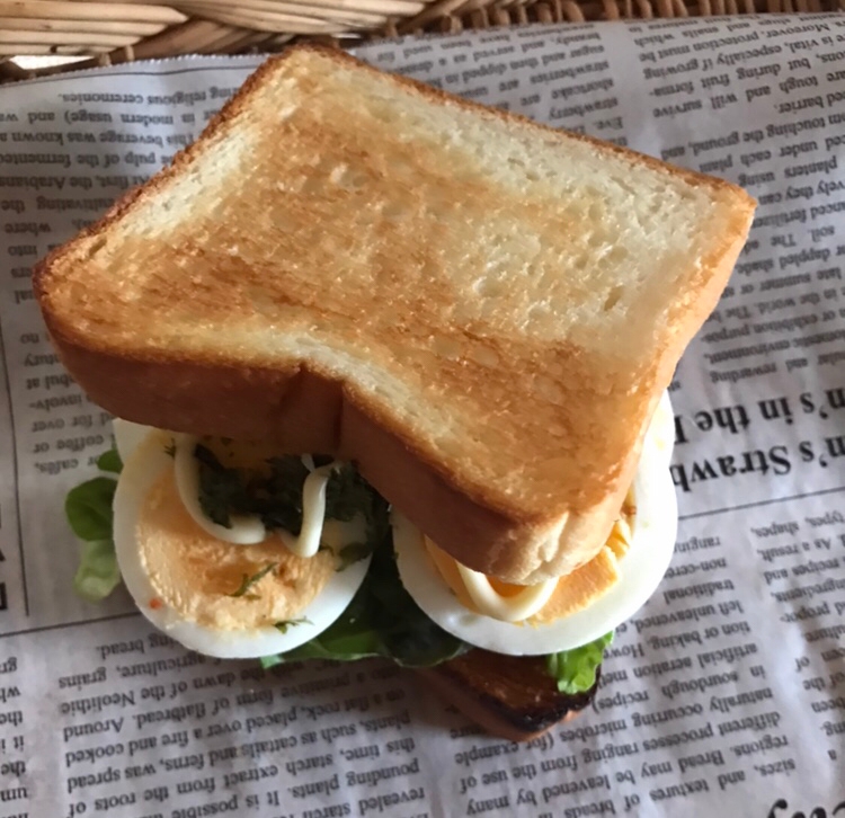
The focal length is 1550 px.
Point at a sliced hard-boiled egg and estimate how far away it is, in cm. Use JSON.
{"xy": [602, 574], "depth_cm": 29.2}
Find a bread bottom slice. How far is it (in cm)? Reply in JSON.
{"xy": [506, 692], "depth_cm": 30.0}
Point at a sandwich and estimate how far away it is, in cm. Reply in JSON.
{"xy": [389, 384], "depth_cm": 26.7}
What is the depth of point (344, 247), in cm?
28.4
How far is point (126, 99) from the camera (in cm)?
35.1
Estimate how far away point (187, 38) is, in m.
0.361
